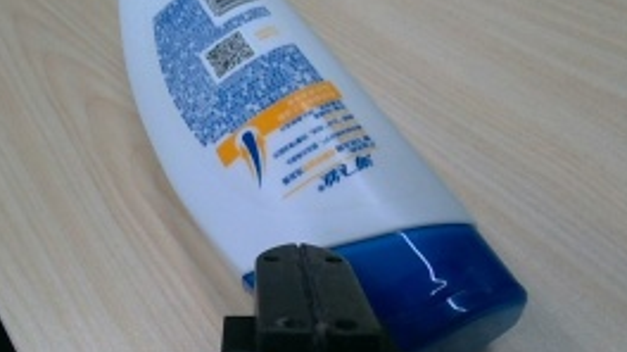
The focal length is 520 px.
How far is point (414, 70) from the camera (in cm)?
17.5
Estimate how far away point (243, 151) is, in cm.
13.4
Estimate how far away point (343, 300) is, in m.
0.08
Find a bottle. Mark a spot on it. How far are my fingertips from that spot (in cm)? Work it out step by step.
Where the fingertips would meet: pixel (287, 277), depth ≈ 11.2 cm
Bottle: pixel (293, 170), depth ≈ 12.6 cm
Forward = object depth - fingertip depth = 12.6 - 11.2 = 1.4 cm
Right of the fingertips ≈ 0.3 cm
Down from the fingertips ≈ -2.5 cm
Distance = sqrt(forward^2 + right^2 + down^2) = sqrt(1.4^2 + 0.3^2 + (-2.5)^2) = 2.9 cm
